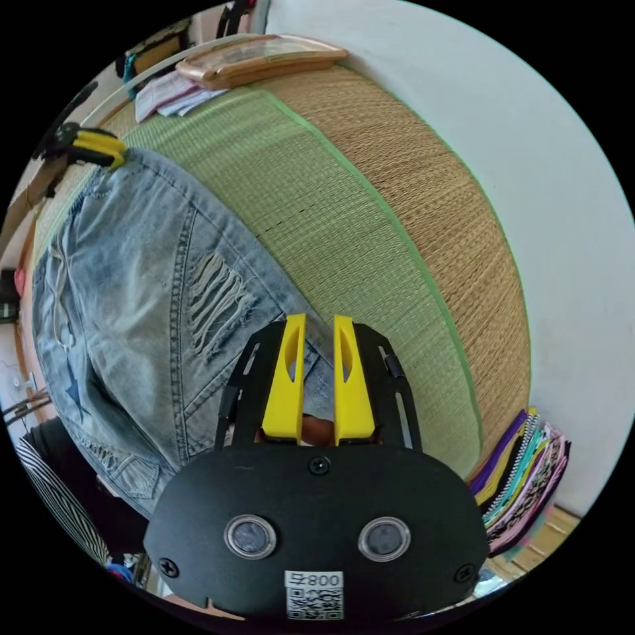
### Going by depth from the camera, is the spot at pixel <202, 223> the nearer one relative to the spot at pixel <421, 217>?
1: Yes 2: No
1

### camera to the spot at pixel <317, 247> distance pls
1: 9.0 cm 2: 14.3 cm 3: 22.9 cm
3

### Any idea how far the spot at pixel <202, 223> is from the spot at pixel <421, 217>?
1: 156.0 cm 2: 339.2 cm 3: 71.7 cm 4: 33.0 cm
4

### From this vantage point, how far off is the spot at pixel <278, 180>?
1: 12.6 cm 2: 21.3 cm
2

